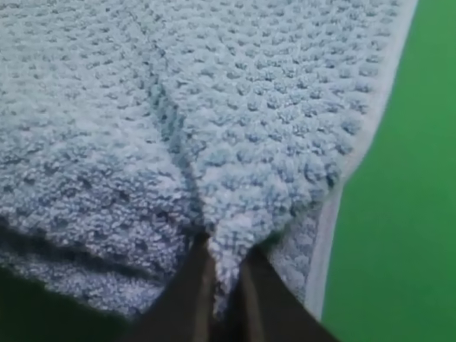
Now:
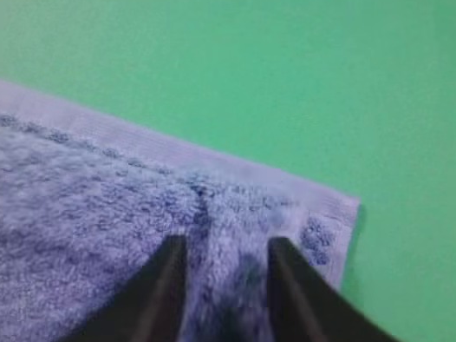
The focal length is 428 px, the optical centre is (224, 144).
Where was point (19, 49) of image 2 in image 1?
out of view
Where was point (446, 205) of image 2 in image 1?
out of view
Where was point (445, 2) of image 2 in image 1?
out of view
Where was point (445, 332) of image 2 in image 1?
out of view
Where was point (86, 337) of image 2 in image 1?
on the gripper
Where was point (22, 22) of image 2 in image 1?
out of view
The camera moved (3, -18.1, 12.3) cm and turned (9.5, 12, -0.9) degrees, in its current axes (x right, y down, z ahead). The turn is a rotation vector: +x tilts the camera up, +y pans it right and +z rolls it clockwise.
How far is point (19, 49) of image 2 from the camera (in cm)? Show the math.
Match in image 1: out of view, so can't triangulate
Depth by eye ≈ 20.1 cm
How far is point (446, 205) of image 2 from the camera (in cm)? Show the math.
Match in image 1: out of view, so can't triangulate
Depth by eye ≈ 19.9 cm
